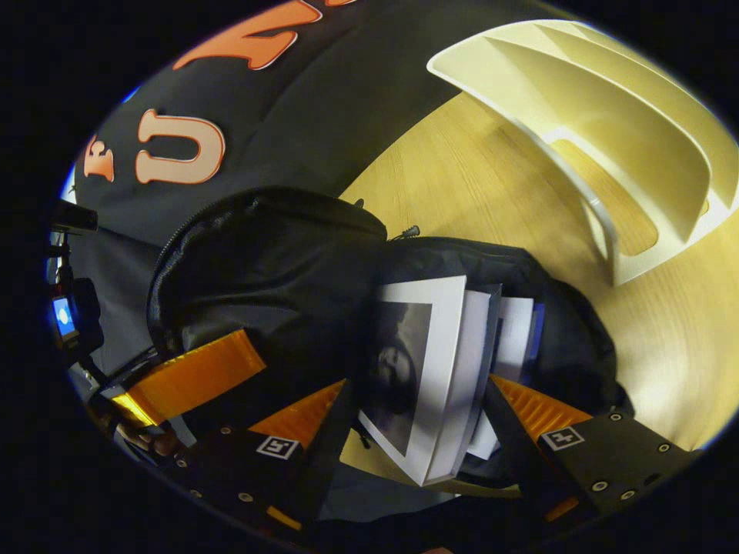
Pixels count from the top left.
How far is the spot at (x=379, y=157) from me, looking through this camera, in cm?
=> 53.9 centimeters
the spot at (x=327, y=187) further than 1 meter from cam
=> No
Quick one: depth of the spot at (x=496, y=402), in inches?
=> 4.1 inches
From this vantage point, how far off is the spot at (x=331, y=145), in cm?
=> 50.0 centimeters
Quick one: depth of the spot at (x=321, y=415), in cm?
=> 10.6 centimeters
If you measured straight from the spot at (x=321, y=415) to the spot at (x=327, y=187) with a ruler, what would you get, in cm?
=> 66.2 centimeters
